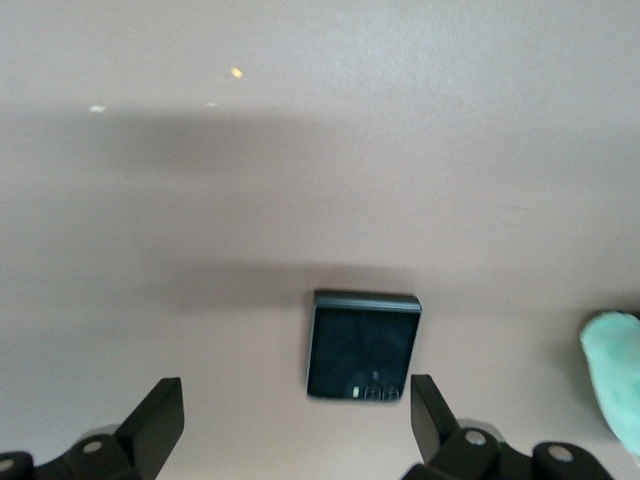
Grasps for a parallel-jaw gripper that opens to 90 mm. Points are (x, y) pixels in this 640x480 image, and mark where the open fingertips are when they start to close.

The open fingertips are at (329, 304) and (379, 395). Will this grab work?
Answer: No

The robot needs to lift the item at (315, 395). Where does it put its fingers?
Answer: [[294, 343], [420, 350]]

